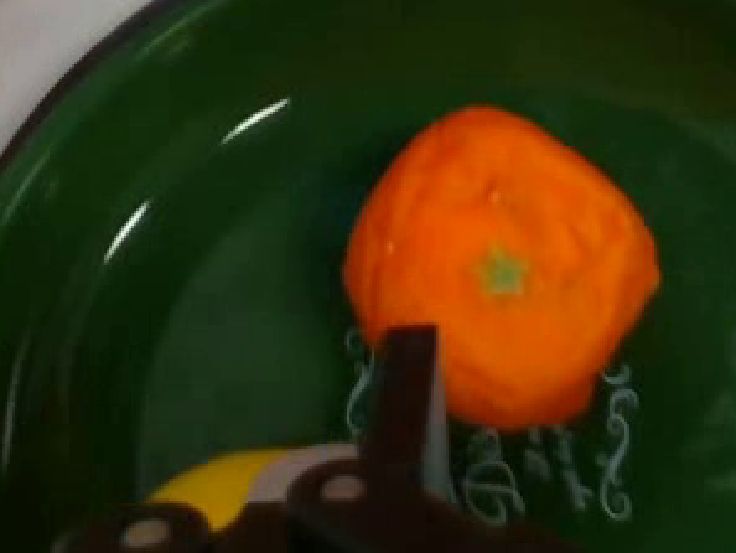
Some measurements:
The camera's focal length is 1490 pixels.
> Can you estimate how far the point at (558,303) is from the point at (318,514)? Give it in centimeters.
That's roughly 14.5 centimeters.
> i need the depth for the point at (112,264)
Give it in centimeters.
The camera is 31.8 centimeters from the point at (112,264).
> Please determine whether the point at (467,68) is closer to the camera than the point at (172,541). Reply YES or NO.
NO
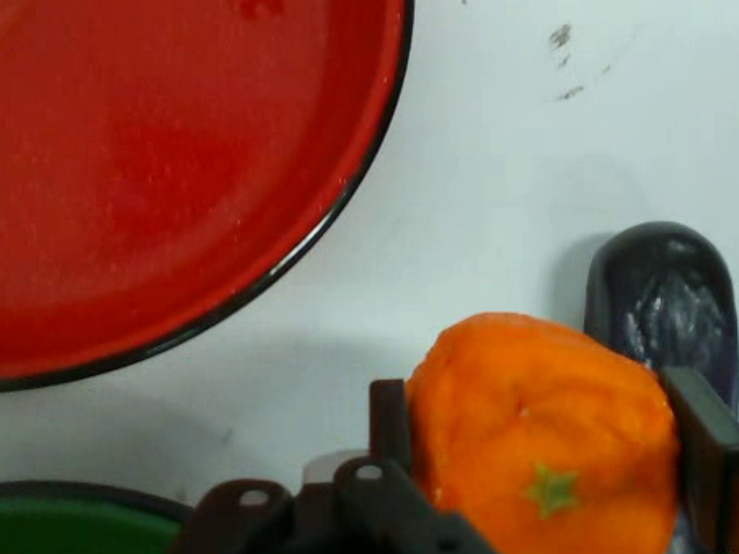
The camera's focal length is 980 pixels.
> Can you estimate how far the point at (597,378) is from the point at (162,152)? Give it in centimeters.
That's roughly 18.0 centimeters.
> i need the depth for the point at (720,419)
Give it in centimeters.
The camera is 16.7 centimeters from the point at (720,419).
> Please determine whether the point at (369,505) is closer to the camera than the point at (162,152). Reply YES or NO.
YES
